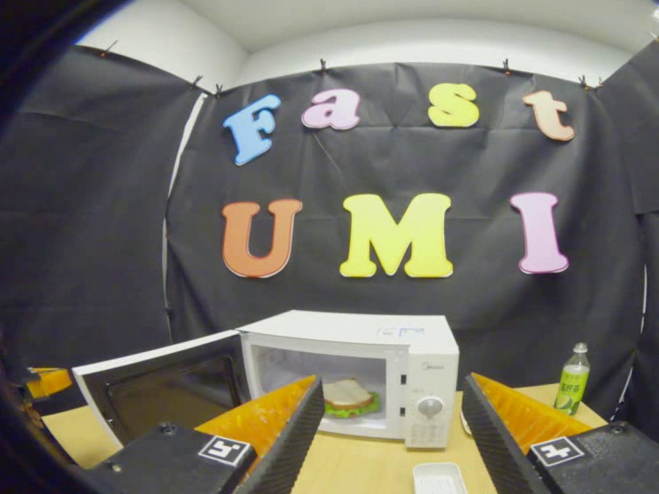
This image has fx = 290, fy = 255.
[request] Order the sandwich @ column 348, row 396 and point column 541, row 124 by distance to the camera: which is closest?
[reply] That would be the sandwich @ column 348, row 396.
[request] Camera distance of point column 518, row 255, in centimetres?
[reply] The depth is 71.4 centimetres.
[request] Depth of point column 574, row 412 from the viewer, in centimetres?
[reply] Approximately 33.3 centimetres.
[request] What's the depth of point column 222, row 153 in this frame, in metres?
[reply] I'd say 0.967 metres.
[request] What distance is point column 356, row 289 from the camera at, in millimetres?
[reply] About 865 millimetres.
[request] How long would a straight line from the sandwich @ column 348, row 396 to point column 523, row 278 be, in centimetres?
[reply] I'd say 62.8 centimetres.
